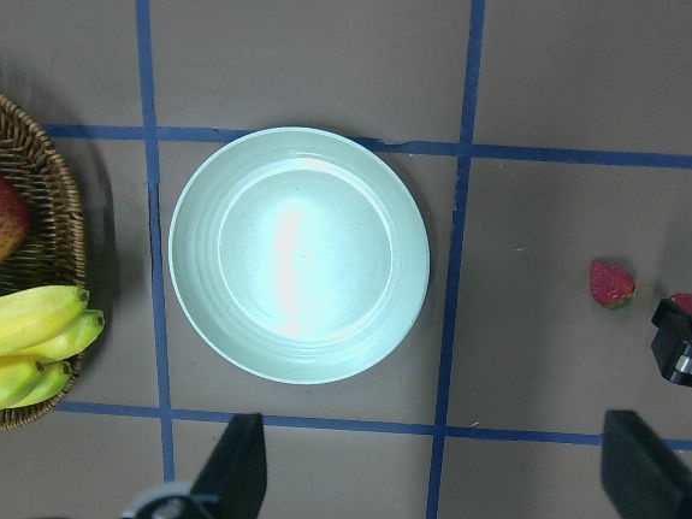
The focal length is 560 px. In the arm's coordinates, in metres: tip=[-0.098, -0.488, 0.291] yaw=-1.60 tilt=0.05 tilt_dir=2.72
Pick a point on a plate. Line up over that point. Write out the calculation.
Plate: pixel (299, 241)
Going straight down, the gripper lands at: (421, 249)
Gap right in the image ≈ -0.094 m
Gap up in the image ≈ 0.005 m
Image right, in the arm's axes = (cos(yaw), sin(yaw)) = (cos(-1.60), sin(-1.60)) = (-0.029, -1.000)
Image up, in the arm's axes = (-sin(yaw), cos(yaw)) = (1.000, -0.029)
Move = gap right × image right + gap up × image up = -0.094 × (-0.029, -1.000) + 0.005 × (1.000, -0.029) = (0.008, 0.094) m
Goal = tip + move = (-0.098, -0.488) + (0.008, 0.094) = (-0.090, -0.394) m
Distance to move = √(0.008² + 0.094²) = 0.094 m
Lined up already (within 0.02 m)? 0.094 ≥ 0.02, so no
